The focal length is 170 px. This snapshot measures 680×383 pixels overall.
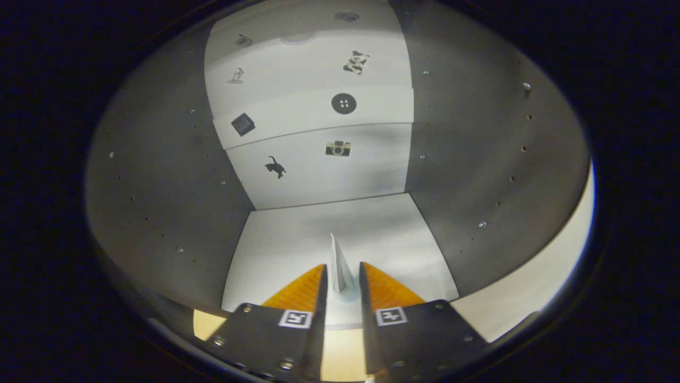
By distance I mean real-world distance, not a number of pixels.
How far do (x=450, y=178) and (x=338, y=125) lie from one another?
0.204 m

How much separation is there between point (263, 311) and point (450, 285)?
0.242 metres

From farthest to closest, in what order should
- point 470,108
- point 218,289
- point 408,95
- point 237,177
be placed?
point 237,177, point 408,95, point 218,289, point 470,108

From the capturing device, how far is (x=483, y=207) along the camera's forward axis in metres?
0.142

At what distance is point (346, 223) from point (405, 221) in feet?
0.353

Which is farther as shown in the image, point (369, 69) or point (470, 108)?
point (369, 69)

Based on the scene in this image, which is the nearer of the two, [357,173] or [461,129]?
[461,129]

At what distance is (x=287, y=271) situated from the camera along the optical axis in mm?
239

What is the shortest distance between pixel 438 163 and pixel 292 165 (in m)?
0.256

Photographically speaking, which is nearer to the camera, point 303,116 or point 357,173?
point 303,116

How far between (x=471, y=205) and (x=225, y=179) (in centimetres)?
39.4

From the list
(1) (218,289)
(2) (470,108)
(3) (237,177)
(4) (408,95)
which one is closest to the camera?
(2) (470,108)

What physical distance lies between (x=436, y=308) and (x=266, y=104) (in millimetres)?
351

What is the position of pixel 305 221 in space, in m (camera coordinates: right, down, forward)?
(-0.075, 0.050, 0.323)

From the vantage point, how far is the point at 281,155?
30.3 centimetres

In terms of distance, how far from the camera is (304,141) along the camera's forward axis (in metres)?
0.291

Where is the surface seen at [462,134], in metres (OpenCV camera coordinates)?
(0.136, -0.084, 0.154)

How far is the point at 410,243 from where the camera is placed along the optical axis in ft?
0.857

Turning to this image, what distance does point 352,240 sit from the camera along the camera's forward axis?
0.921 feet

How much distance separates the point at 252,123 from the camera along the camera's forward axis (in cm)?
25.2

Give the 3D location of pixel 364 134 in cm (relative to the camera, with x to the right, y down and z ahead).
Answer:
(3.6, -13.1, 29.2)

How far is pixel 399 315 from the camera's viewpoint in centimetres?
6.1

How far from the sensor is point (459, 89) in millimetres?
125
